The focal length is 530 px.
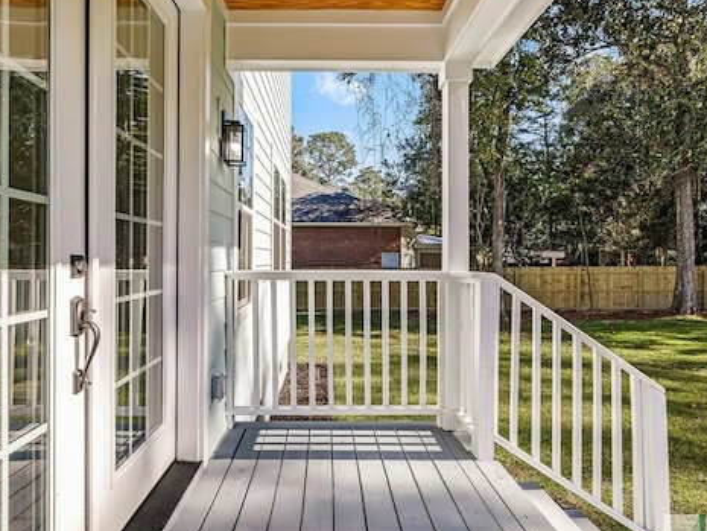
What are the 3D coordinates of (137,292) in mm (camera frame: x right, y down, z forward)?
(-891, 113, 2157)

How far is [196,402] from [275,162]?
4.75m

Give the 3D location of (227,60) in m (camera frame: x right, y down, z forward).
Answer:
(-0.79, -1.29, 3.28)

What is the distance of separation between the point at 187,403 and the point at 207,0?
2.04 m

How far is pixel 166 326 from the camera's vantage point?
2.50m

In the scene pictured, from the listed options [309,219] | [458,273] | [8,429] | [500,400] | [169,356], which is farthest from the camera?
[309,219]

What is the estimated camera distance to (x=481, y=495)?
2461 millimetres

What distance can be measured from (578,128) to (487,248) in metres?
3.37

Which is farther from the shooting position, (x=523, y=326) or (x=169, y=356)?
(x=523, y=326)

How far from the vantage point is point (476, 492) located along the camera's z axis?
2487 millimetres

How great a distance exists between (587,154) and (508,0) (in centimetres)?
1101

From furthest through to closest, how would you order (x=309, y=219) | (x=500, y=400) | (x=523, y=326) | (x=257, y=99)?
(x=309, y=219)
(x=523, y=326)
(x=500, y=400)
(x=257, y=99)

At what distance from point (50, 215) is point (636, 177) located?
42.2 feet

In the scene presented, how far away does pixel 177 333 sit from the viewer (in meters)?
2.60

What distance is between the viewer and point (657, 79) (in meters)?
10.6

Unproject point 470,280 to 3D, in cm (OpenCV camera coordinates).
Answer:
(65, 8, 298)

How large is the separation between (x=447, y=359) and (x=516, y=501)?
3.39 ft

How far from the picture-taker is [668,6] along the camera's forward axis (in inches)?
400

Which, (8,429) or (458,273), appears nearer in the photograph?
(8,429)

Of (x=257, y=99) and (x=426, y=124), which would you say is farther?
(x=426, y=124)

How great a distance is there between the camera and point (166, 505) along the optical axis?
2.24 m

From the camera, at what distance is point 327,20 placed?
3.28 metres

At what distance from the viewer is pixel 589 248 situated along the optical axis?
1494 cm
